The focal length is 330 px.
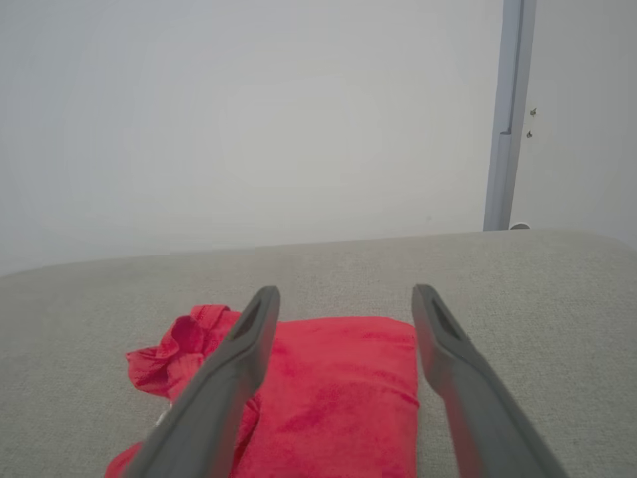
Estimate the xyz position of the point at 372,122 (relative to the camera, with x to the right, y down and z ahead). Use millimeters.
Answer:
(97, -209, 582)

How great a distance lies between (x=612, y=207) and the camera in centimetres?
67.3

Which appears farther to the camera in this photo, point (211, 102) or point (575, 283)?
point (211, 102)

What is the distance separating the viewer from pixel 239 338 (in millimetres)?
86

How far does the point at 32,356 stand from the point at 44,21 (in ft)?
1.75

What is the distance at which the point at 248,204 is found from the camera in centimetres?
68.5

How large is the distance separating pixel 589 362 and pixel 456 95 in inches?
18.09

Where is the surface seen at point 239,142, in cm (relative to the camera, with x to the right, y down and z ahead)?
(-14.7, -18.2, 62.4)

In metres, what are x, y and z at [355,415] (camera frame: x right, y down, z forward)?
(0.022, 0.105, 0.192)

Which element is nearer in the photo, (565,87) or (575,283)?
(575,283)

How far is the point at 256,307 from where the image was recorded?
3.83 inches

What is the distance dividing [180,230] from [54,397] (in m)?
0.45

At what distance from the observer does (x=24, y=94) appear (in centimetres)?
61.2

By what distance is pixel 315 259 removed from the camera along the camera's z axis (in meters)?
0.45

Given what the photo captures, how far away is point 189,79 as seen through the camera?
0.58 metres

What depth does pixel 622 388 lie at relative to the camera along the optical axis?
217 millimetres

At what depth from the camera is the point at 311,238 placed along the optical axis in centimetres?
70.5

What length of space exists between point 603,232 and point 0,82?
1274 mm

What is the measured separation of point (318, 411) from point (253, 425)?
1.55 inches

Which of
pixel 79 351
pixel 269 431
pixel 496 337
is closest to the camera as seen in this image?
pixel 269 431

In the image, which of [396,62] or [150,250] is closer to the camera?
[396,62]

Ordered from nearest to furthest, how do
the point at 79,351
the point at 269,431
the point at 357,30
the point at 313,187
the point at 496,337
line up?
the point at 269,431 < the point at 496,337 < the point at 79,351 < the point at 357,30 < the point at 313,187

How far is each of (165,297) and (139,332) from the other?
0.209 feet
